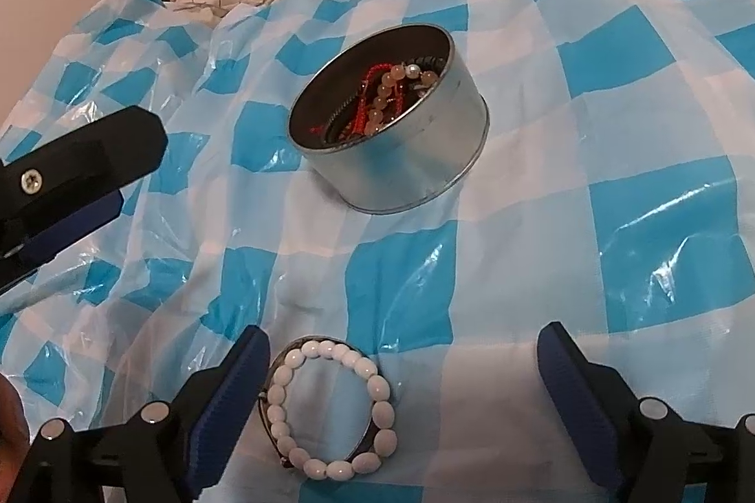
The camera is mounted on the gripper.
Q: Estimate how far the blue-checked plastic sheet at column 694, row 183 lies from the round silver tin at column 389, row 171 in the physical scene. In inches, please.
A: Roughly 4.8 in in a straight line.
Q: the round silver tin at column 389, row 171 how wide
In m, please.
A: Looks like 0.083 m.
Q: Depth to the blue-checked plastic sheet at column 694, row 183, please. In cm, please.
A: I'd estimate 11.0 cm.
